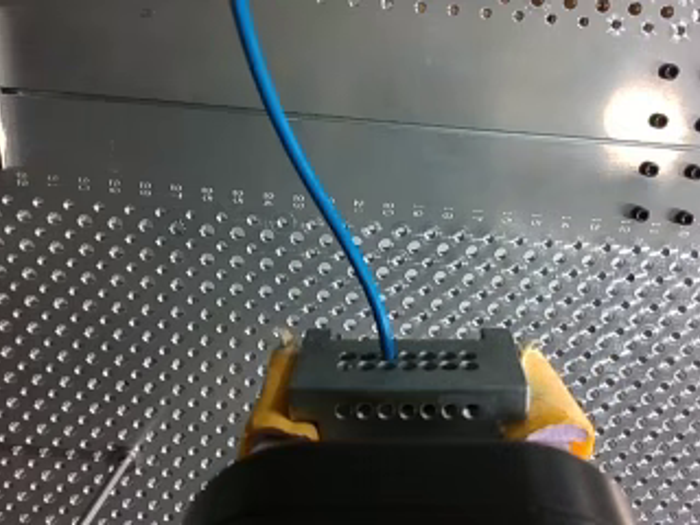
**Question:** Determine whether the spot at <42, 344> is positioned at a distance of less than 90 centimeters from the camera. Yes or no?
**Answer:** Yes.

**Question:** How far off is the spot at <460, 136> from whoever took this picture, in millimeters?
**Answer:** About 423 millimeters.

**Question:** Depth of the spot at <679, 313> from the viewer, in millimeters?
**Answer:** About 447 millimeters.

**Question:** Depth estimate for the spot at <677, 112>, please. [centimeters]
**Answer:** About 41.0 centimeters.

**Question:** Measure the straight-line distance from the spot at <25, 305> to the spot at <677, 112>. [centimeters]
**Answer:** About 45.4 centimeters.

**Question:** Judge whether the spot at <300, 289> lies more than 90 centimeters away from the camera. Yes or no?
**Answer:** No.

